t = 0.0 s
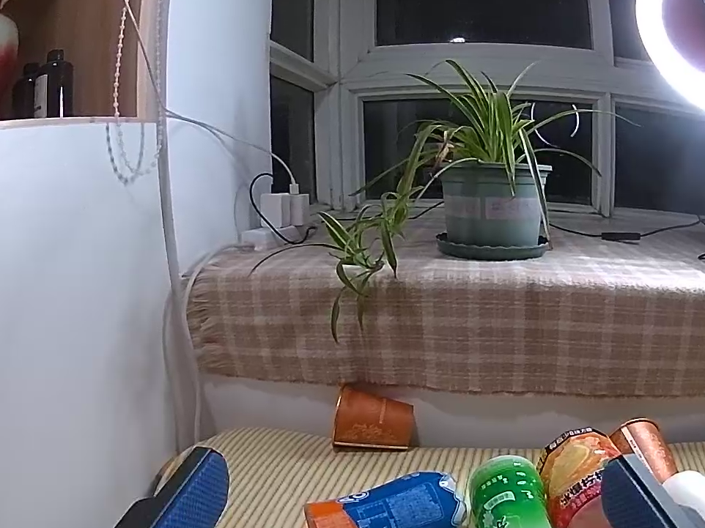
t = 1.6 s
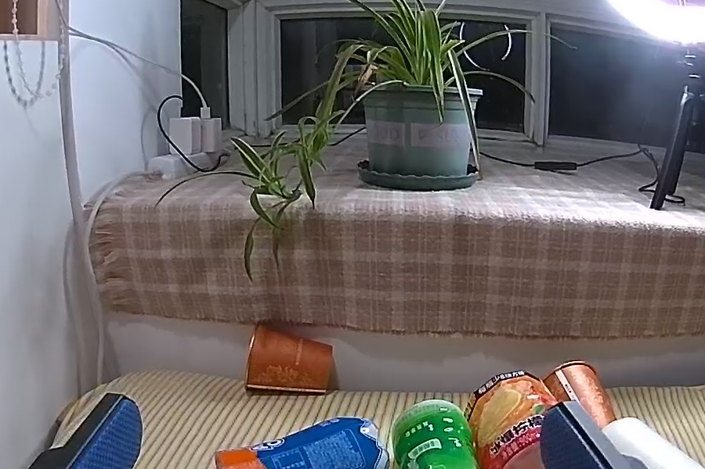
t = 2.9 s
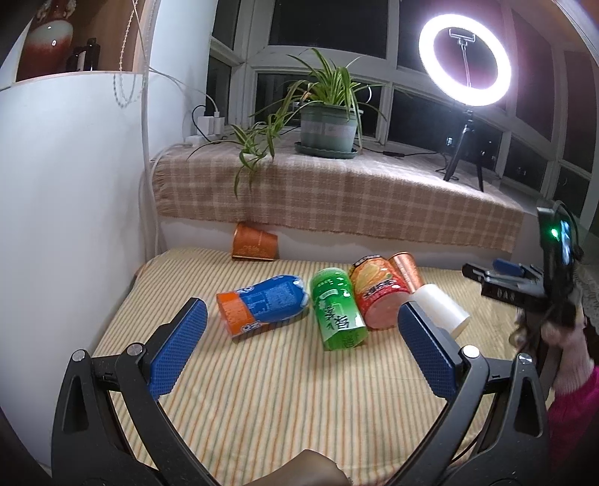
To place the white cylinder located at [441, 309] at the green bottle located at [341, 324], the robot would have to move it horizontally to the left in the image.
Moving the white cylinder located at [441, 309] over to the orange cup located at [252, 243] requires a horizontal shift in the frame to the left.
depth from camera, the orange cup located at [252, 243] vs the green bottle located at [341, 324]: farther
